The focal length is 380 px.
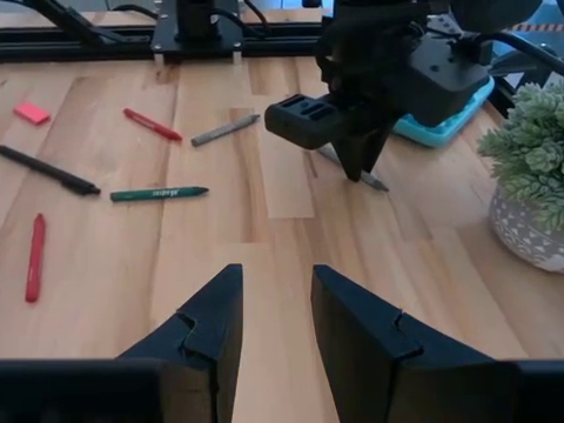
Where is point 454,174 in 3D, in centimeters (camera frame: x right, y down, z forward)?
(16.9, -3.6, 39.4)

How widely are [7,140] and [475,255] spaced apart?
1.530 feet

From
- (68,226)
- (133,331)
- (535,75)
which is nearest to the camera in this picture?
(133,331)

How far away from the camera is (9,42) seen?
508mm

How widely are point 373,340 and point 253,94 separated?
44.1 centimetres

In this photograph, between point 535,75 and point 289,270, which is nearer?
point 289,270

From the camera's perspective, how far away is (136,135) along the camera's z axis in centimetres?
40.2

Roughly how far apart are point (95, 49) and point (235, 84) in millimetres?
204

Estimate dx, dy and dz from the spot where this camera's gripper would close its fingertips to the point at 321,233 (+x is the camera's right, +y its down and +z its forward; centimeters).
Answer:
(3.2, -0.1, 21.9)

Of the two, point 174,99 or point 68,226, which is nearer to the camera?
point 68,226

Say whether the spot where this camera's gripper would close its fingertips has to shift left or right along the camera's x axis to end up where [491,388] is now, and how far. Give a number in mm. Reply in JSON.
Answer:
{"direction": "right", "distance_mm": 23}

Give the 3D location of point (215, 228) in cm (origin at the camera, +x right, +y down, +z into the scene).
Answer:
(-5.7, 1.4, 32.2)

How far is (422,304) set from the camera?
11.37 inches

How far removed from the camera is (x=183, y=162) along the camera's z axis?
37.7 centimetres

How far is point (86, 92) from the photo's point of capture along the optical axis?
0.454 m

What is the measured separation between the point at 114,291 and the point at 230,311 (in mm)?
231

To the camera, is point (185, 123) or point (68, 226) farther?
point (185, 123)

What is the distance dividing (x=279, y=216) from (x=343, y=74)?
0.127 metres

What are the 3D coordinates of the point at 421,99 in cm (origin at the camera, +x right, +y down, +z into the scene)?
(9.8, -7.9, 28.1)

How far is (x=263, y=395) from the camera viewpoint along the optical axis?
0.234 m

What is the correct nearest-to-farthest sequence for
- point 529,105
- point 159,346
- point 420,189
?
point 159,346 → point 529,105 → point 420,189

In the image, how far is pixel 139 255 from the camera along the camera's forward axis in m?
0.296

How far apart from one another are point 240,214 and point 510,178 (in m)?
0.203

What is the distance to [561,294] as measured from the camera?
30.5cm

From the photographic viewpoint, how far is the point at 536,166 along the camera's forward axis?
0.853 feet

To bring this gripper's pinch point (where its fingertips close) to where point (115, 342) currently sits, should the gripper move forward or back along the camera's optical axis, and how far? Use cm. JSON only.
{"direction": "forward", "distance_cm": 13.7}

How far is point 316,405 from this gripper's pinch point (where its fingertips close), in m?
0.159
